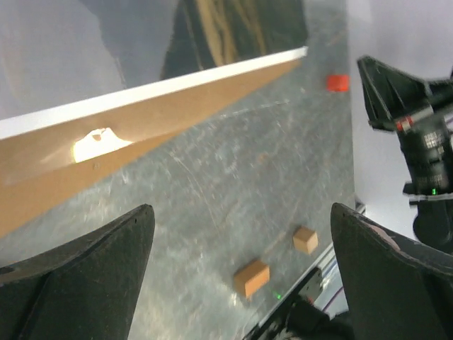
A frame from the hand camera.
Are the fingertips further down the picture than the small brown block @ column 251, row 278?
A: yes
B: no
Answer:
B
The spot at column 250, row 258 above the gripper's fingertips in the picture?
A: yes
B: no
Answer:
B
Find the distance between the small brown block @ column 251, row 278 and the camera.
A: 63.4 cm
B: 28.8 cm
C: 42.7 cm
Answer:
C
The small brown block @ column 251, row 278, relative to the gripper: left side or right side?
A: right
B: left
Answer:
A
